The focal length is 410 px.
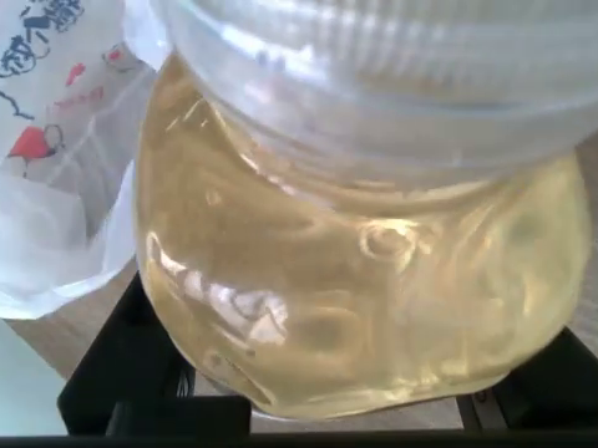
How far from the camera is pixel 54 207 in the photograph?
345 millimetres

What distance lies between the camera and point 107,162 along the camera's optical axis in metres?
0.345

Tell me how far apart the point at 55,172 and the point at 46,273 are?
0.099m

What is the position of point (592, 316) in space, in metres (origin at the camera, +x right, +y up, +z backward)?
(0.156, -0.050, -0.225)

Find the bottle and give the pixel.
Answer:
(363,286)

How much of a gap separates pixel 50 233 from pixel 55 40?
170 millimetres

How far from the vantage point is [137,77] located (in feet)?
1.241

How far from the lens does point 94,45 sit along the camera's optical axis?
35.1 centimetres

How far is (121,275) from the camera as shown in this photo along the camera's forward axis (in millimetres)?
326

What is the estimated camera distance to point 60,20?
33.7 centimetres

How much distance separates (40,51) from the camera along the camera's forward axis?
33.9 centimetres

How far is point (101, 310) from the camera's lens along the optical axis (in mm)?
321

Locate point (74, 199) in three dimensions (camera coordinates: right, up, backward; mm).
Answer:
(-200, 22, -350)

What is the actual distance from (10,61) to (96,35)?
0.074 m
